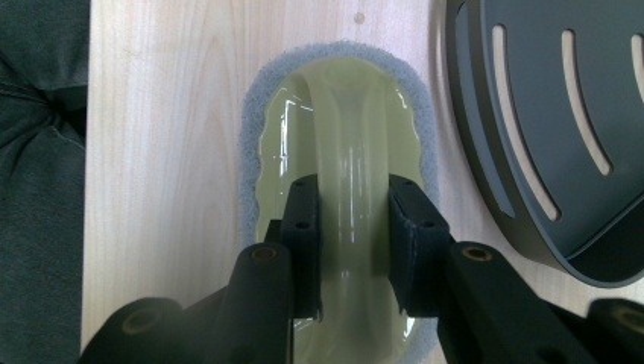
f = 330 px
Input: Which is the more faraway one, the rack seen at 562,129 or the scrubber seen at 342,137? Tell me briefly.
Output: The rack is further away.
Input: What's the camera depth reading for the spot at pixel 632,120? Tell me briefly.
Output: I'd estimate 19.1 cm.
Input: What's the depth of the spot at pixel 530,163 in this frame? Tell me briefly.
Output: 19.1 cm, roughly.
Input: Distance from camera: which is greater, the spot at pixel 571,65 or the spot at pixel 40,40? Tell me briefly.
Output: The spot at pixel 40,40 is more distant.
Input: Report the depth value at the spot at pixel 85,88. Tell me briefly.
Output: Around 32.1 cm.
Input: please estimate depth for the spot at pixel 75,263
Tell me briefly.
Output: About 25.9 cm.
